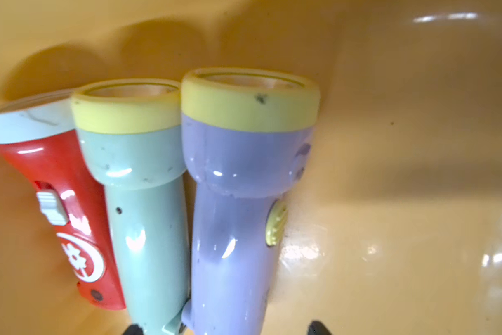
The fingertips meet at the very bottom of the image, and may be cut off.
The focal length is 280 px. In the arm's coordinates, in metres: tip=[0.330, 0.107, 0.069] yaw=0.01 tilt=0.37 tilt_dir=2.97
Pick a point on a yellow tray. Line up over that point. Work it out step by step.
Yellow tray: pixel (443, 23)
Going straight down, the gripper lands at: (232, 296)
Gap right in the image ≈ 0.055 m
Gap up in the image ≈ 0.090 m
Image right, in the arm's axes = (cos(yaw), sin(yaw)) = (cos(0.01), sin(0.01)) = (1.000, 0.010)
Image up, in the arm's axes = (-sin(yaw), cos(yaw)) = (-0.010, 1.000)
Move = gap right × image right + gap up × image up = 0.055 × (1.000, 0.010) + 0.090 × (-0.010, 1.000) = (0.054, 0.091) m
Goal = tip + move = (0.330, 0.107) + (0.054, 0.091) = (0.384, 0.198) m
Distance to move = √(0.054² + 0.091²) = 0.106 m
Lined up before the move (within 0.02 m)? 0.106 ≥ 0.02, so no
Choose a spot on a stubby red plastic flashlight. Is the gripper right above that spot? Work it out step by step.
Stubby red plastic flashlight: pixel (31, 128)
Going straight down, the gripper lands at: (232, 296)
Gap right in the image ≈ -0.086 m
Gap up in the image ≈ 0.055 m
Image right, in the arm's axes = (cos(yaw), sin(yaw)) = (cos(0.01), sin(0.01)) = (1.000, 0.010)
Image up, in the arm's axes = (-sin(yaw), cos(yaw)) = (-0.010, 1.000)
Move = gap right × image right + gap up × image up = -0.086 × (1.000, 0.010) + 0.055 × (-0.010, 1.000) = (-0.087, 0.054) m
Goal = tip + move = (0.330, 0.107) + (-0.087, 0.054) = (0.243, 0.161) m
Distance to move = √((-0.087)² + 0.054²) = 0.102 m
Lined up (within 0.02 m)? 0.102 ≥ 0.02, so no
